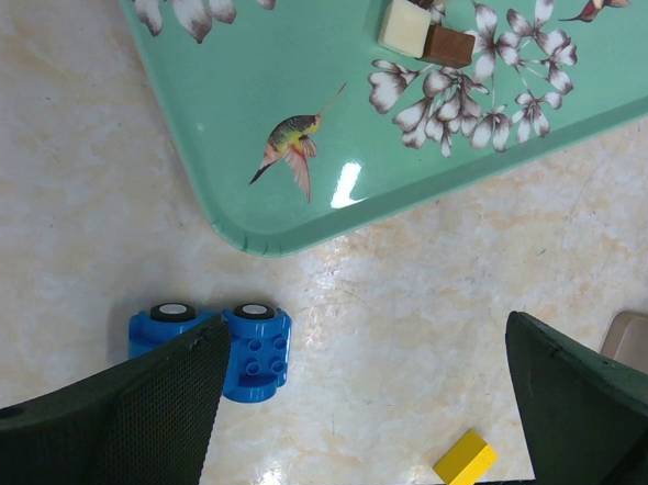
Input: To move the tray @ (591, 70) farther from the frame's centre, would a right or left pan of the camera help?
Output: Left.
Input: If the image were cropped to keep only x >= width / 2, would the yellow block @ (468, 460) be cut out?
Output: No.
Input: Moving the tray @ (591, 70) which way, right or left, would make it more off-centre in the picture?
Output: Right.
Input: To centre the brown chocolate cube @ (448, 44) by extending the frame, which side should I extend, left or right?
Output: Right.
